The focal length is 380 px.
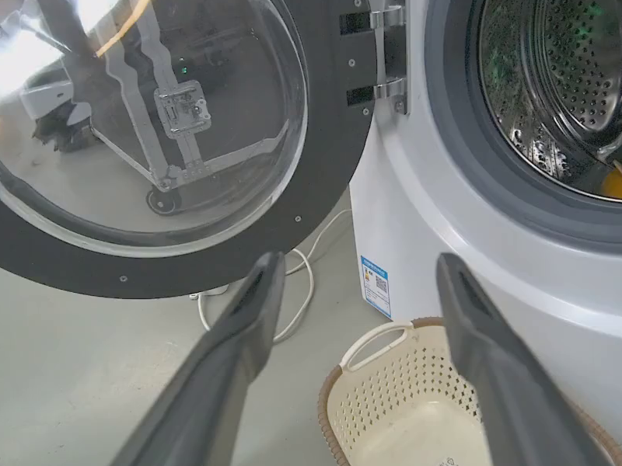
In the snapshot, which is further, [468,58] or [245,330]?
[468,58]

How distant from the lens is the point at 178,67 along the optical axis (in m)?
0.324

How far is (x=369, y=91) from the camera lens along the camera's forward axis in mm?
437

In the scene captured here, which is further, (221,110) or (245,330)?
(221,110)

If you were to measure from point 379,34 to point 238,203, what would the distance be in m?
0.244

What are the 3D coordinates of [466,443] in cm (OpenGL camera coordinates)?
(21.8, -29.9, -50.5)

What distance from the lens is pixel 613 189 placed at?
0.472m

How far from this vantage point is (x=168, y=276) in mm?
467

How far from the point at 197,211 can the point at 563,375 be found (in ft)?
1.424

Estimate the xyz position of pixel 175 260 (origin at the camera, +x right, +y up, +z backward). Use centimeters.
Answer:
(-15.8, -3.3, -46.0)

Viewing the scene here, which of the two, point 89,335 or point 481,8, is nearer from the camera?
point 481,8

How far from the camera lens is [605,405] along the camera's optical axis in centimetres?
36.6

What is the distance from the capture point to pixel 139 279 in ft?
1.498

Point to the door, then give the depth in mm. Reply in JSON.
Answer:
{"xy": [118, 113], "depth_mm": 334}

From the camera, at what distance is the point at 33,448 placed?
0.638m

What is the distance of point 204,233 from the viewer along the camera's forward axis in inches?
14.87

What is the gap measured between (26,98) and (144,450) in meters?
0.363

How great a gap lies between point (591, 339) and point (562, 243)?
0.101 metres
